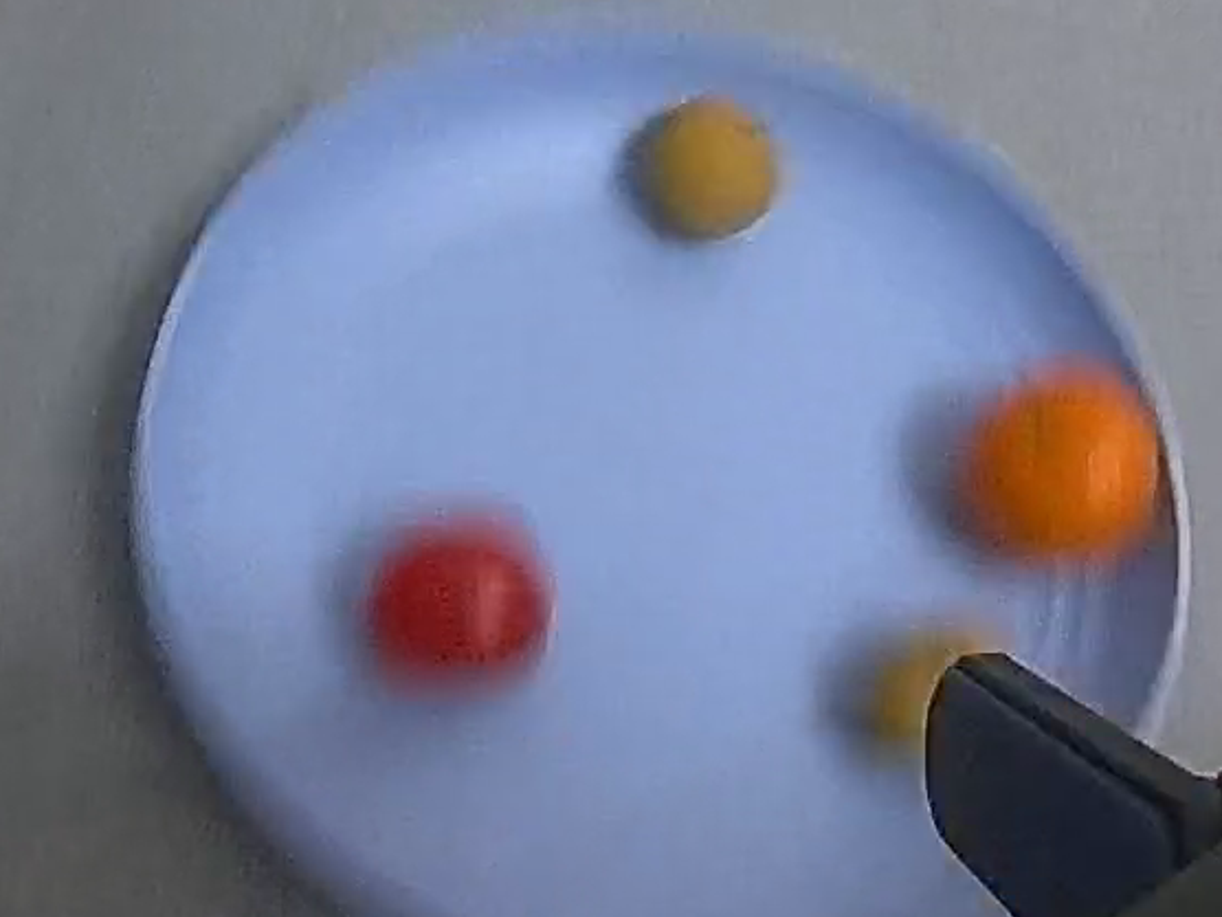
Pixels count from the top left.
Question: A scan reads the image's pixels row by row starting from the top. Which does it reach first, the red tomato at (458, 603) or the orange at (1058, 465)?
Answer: The orange

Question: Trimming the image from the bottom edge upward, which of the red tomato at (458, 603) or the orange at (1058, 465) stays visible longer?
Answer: The orange

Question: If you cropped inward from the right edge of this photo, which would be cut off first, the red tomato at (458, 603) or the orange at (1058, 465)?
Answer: The orange

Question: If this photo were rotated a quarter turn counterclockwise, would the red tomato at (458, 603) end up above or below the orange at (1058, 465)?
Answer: Below

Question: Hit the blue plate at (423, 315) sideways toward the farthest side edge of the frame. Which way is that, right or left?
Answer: Right

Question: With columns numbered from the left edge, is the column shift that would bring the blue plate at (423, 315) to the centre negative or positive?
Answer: Positive

